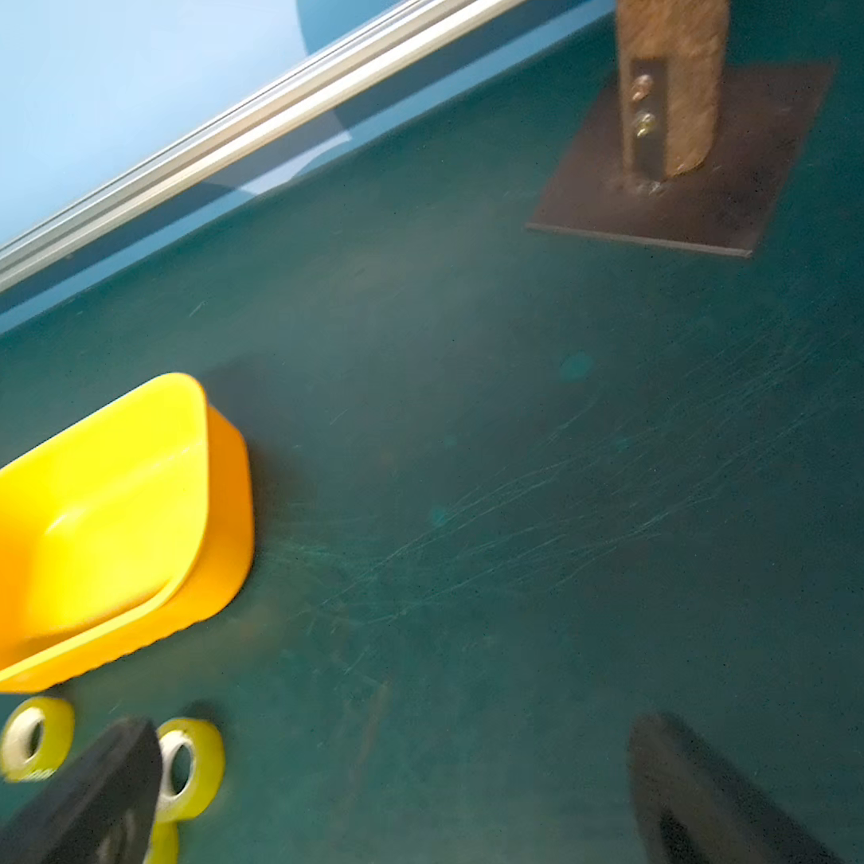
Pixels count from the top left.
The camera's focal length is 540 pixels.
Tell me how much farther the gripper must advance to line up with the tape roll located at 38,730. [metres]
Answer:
Approximately 0.20 metres.
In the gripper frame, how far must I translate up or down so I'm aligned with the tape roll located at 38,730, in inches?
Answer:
You'd move 10 inches down.
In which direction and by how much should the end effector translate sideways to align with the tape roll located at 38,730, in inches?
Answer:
It comes to 10 inches left.
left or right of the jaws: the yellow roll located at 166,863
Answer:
The answer is left.
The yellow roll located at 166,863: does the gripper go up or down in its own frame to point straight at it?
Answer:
It's down in the gripper's frame.
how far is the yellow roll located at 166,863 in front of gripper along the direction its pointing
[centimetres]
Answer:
Roughly 11 centimetres ahead of the tips.
